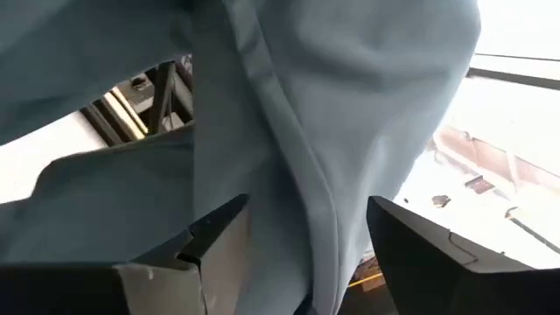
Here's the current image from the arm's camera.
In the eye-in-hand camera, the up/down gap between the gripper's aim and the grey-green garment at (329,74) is 47 mm up.
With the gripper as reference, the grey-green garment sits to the right.
